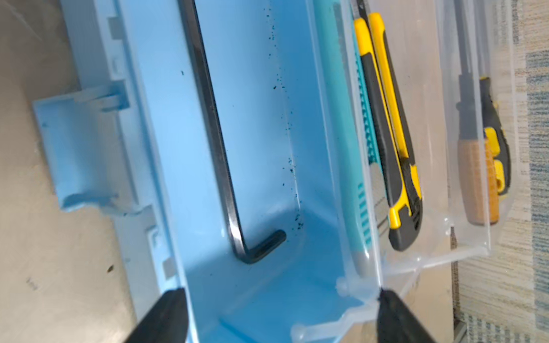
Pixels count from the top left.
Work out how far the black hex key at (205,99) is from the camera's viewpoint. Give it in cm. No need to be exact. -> 21 centimetres.
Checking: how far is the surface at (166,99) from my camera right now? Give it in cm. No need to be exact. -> 19 centimetres.
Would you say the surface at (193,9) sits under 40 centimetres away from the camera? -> Yes.
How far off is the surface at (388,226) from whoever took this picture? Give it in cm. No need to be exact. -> 21 centimetres.
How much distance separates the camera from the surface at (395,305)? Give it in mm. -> 89 millimetres.
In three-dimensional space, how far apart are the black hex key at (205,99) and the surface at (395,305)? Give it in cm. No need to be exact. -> 16 centimetres.
